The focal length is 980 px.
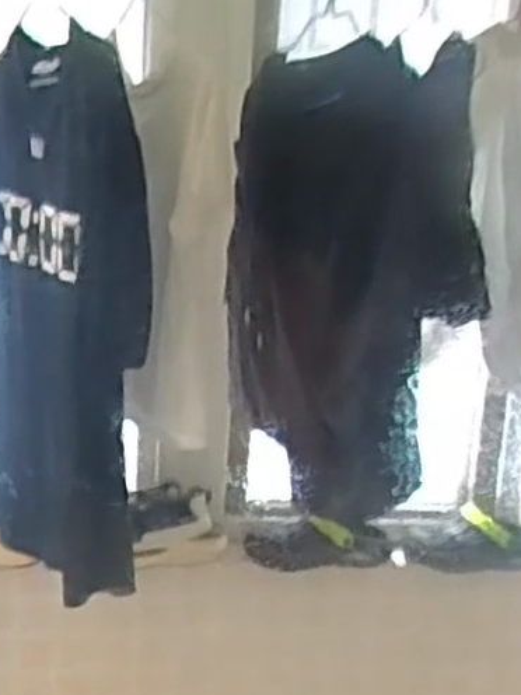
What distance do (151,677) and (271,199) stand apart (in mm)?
1001

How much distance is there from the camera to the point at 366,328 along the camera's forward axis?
4.333 ft

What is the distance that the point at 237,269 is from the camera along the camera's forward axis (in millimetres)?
1517

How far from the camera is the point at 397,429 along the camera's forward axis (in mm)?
1358

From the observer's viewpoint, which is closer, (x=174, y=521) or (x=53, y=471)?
(x=53, y=471)

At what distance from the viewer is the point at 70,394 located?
126.0 centimetres

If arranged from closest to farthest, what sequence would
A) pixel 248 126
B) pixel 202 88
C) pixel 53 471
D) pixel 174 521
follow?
pixel 202 88 < pixel 53 471 < pixel 248 126 < pixel 174 521

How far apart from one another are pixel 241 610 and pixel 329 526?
0.852 ft

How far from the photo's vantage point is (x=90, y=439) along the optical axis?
4.123 ft

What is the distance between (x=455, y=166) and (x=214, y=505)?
830mm

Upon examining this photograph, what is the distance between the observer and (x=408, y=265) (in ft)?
4.298

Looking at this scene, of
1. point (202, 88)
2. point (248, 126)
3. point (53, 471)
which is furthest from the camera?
point (248, 126)

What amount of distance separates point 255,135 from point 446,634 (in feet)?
3.568

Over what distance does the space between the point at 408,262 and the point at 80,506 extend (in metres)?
0.539

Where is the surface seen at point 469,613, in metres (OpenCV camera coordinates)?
(0.419, 0.532, 1.958)

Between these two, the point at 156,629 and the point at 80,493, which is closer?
the point at 80,493

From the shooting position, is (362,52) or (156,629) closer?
(362,52)

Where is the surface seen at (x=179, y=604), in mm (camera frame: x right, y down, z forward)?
(-156, 501, 1868)

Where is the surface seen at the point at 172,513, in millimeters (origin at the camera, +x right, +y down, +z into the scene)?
(-166, 315, 1834)

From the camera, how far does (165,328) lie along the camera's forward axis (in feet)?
4.139

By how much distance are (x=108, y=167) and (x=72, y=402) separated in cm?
30.1

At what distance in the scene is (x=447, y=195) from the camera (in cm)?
128.7

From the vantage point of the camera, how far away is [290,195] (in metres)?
1.382
